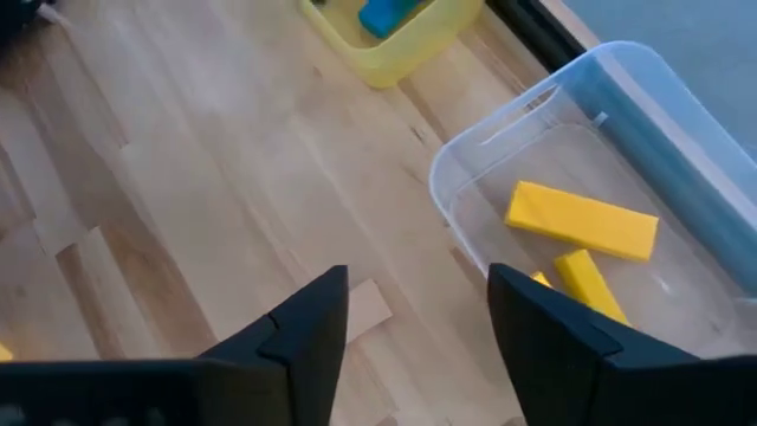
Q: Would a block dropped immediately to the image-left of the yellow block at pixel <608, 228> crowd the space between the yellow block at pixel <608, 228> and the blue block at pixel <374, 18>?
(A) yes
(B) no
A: A
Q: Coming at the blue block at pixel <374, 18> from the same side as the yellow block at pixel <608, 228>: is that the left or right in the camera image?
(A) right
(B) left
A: A
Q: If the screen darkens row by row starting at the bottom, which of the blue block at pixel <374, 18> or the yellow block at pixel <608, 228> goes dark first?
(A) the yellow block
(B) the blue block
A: A
